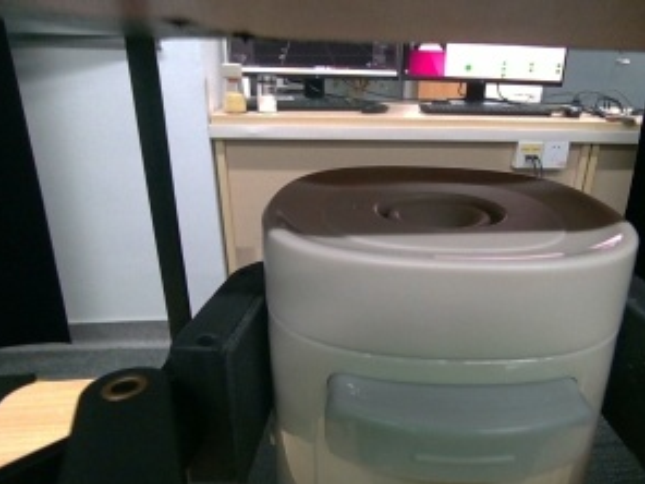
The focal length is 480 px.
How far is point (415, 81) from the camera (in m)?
1.827
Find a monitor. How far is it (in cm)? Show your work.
Location: (478, 64)
Edges: (404, 73), (563, 73)
Size in pixels = 563 − 404 = 159 px
Actual size ≈ 59.2 cm
Distance = focal length × actual size / size in pixels = 480 × 59.2 / 159 = 178.7 cm
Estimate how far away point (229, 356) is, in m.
0.072
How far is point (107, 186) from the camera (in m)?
1.382
